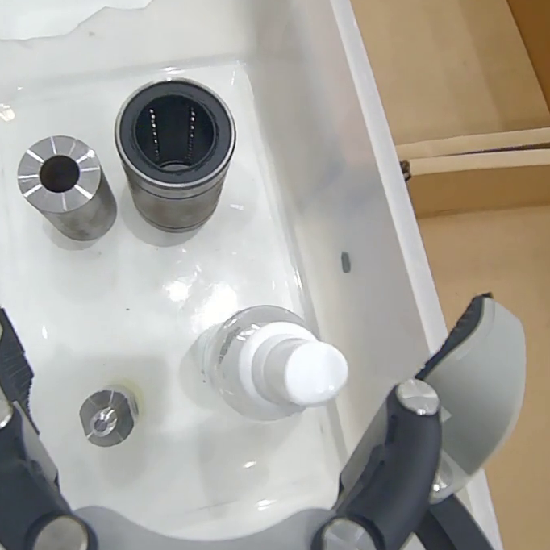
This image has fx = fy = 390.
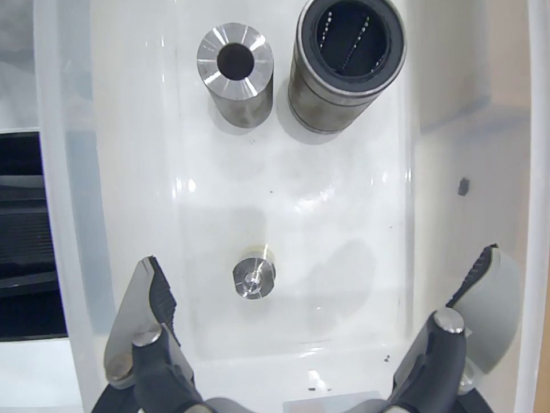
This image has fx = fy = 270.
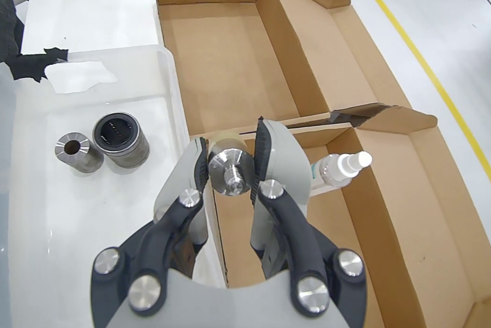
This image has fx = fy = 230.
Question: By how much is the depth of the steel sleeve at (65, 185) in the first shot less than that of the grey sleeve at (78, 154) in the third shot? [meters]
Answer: 0.070m

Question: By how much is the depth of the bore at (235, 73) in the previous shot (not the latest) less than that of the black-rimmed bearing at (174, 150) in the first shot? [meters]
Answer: 0.070m

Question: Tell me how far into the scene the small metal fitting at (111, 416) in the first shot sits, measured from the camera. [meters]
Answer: 0.163m

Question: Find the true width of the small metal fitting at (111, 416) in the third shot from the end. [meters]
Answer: 0.024m

